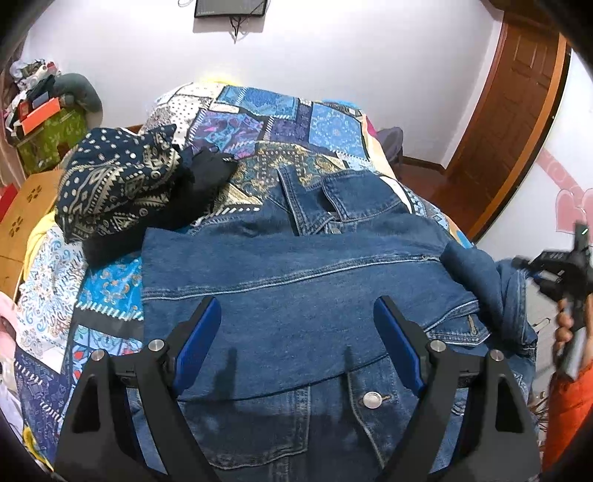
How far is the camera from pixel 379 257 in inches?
9.57

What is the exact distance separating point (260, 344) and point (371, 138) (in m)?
0.784

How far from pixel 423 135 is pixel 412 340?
7.079 feet

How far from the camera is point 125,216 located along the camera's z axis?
23.8 cm

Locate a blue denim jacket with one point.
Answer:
(297, 297)

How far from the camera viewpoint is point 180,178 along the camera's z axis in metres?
0.273

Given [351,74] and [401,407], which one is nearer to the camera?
[401,407]

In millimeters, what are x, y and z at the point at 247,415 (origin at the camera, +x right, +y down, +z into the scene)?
(-41, 141, 139)

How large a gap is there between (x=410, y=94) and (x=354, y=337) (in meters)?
1.872

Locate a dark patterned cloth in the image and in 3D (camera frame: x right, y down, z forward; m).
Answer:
(119,182), at (-0.210, -0.067, 0.201)

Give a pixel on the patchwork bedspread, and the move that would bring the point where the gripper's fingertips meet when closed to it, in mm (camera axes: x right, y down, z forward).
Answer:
(282, 126), offset (-44, -352, 459)

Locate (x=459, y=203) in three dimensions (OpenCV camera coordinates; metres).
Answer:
(1.449, -0.317, 1.664)

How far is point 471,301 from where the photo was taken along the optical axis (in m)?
0.184

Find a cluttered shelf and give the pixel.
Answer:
(41, 122)

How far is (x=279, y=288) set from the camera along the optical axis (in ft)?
0.725

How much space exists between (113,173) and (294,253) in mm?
242

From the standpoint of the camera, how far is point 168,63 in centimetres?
89.0

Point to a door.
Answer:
[512, 111]

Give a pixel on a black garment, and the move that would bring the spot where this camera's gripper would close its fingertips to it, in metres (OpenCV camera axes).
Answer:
[200, 185], offset (-0.140, -0.112, 0.173)

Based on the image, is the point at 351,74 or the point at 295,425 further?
the point at 351,74

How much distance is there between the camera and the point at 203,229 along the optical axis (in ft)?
0.942

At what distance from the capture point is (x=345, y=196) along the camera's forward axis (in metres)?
0.307

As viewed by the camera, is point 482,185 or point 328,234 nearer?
point 328,234
